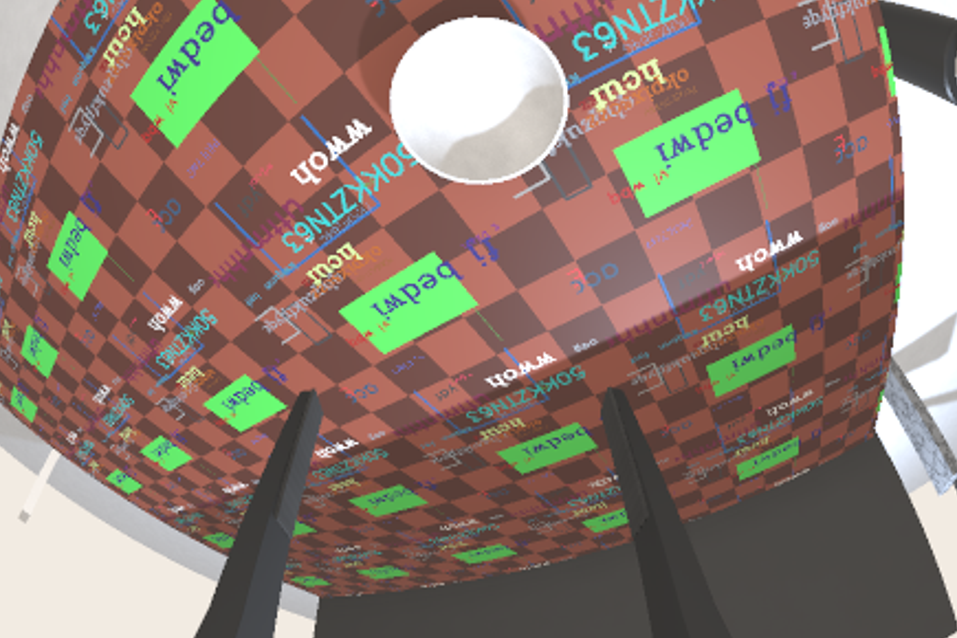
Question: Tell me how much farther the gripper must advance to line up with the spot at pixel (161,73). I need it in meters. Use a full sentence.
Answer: Along the tool axis, the spot at pixel (161,73) sits beyond the tool tip by 0.255 meters.

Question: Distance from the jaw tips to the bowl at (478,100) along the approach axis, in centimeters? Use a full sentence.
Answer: The along-axis distance from the fingertips to the bowl at (478,100) works out to 24.7 centimeters.

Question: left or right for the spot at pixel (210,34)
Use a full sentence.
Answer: The spot at pixel (210,34) lies to the gripper's left.

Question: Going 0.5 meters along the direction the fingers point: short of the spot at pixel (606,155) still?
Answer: No.

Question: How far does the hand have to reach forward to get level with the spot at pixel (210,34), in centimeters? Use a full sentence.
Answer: Measured along the approach axis, the fingertips are short of the spot at pixel (210,34) by 25.2 centimeters.

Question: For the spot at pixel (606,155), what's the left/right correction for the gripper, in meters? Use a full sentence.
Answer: Measured sideways from the fingers, the position of the spot at pixel (606,155) is 0.106 meters right.

